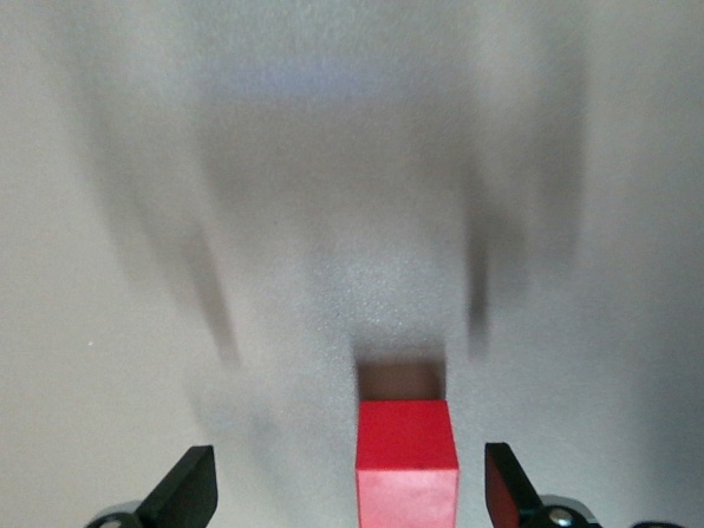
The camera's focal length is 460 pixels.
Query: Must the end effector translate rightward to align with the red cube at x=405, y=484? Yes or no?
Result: yes
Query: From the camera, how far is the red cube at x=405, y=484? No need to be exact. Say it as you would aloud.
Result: one hundred fifty millimetres
